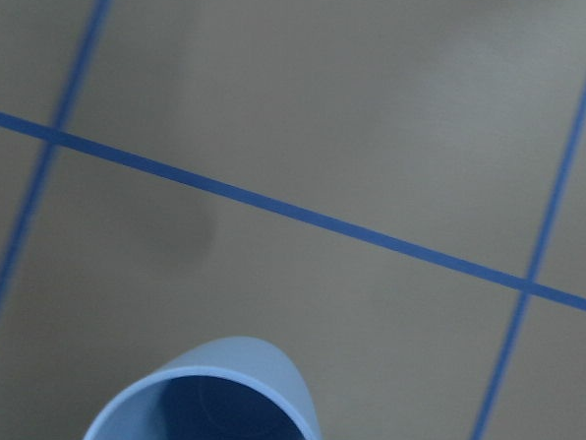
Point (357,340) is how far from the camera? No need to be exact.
About 38 centimeters.
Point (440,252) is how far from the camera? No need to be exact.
About 39 centimeters.
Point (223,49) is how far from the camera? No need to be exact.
About 36 centimeters.
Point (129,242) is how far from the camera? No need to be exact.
About 36 centimeters.
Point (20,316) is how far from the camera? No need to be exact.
About 35 centimeters.
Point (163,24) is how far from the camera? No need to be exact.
About 35 centimeters.
